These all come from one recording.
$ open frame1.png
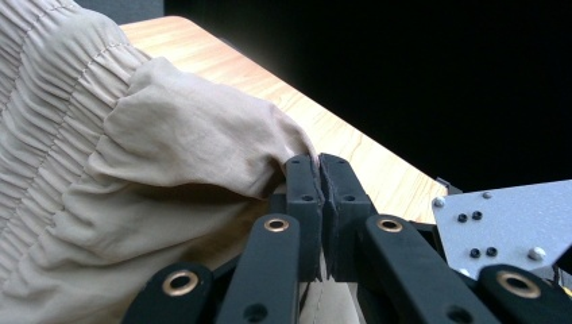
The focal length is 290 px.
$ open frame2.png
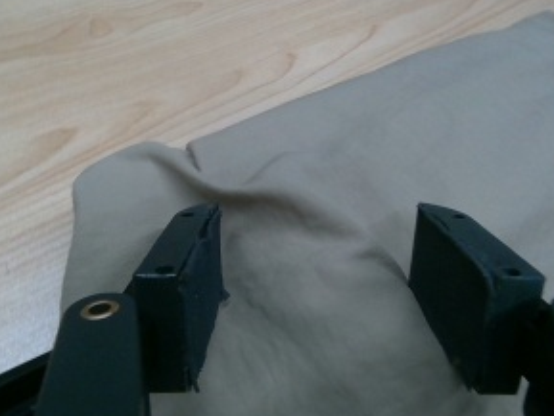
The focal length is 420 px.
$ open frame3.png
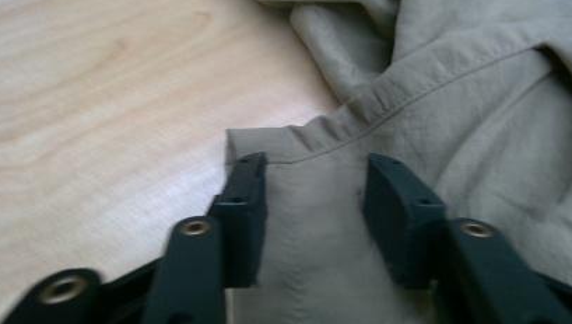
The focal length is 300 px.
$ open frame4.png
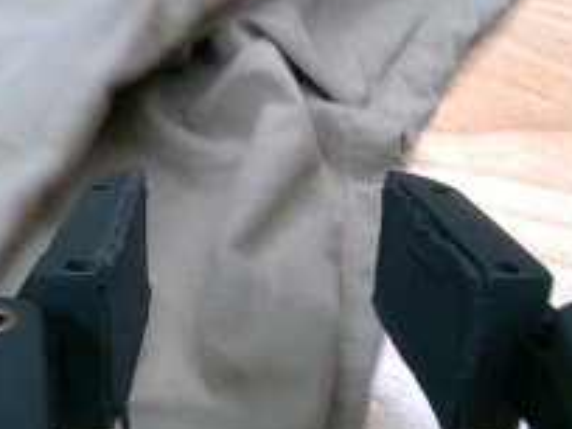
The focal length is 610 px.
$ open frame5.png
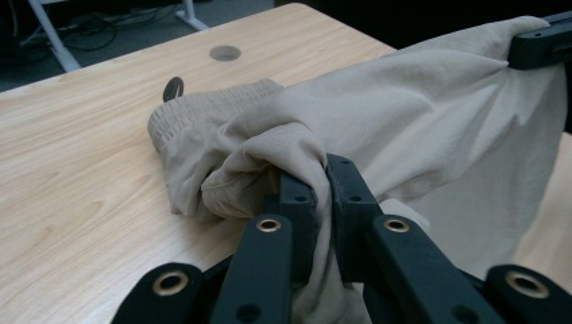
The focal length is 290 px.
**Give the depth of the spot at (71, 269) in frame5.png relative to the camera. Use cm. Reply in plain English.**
About 23.8 cm.

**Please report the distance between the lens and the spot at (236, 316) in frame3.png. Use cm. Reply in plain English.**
About 8.2 cm.

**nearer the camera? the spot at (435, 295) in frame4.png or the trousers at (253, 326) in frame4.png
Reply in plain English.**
Looks like the spot at (435, 295) in frame4.png.

